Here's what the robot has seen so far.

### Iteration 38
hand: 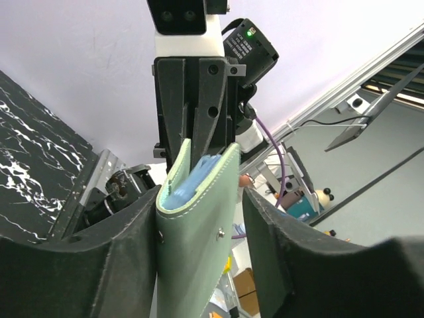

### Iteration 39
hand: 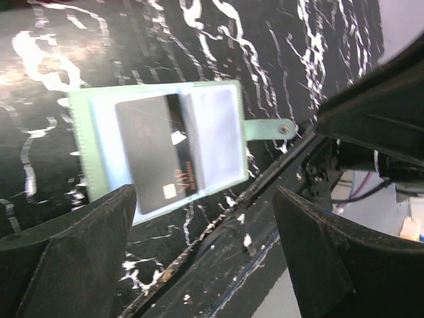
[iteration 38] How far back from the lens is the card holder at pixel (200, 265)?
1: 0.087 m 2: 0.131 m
2: 0.131 m
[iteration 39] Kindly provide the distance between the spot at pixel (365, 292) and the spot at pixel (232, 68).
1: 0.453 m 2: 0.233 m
2: 0.233 m

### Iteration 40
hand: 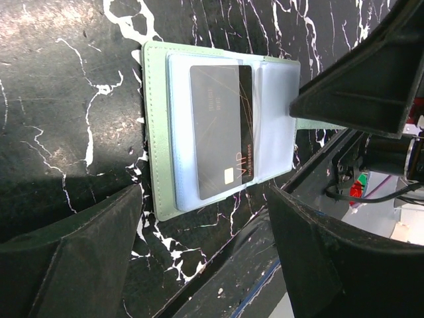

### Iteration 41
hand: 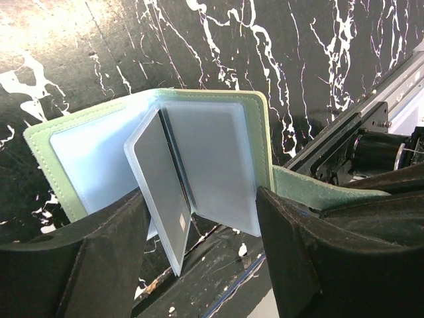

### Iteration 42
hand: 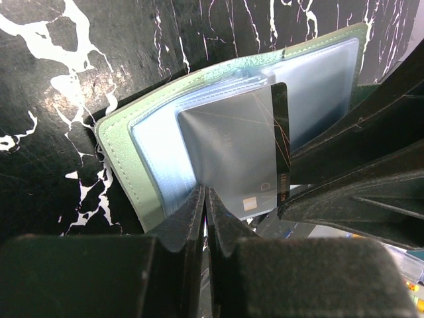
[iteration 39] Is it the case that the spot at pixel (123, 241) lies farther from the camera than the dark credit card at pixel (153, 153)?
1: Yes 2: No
2: No
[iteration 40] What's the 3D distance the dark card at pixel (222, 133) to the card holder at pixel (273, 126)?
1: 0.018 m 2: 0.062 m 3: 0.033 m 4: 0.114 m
2: 0.062 m
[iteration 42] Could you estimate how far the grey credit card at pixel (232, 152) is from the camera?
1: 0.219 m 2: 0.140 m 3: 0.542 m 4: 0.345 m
2: 0.140 m
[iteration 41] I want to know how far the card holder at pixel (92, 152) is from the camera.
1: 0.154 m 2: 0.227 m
1: 0.154 m
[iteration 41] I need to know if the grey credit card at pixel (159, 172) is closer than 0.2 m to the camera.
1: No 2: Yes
2: Yes
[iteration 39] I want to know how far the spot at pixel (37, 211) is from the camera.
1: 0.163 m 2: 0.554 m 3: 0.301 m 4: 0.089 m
1: 0.163 m
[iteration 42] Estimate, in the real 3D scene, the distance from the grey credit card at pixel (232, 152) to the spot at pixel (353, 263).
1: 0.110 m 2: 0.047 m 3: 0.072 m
1: 0.110 m
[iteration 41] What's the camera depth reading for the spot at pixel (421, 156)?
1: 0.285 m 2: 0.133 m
1: 0.285 m
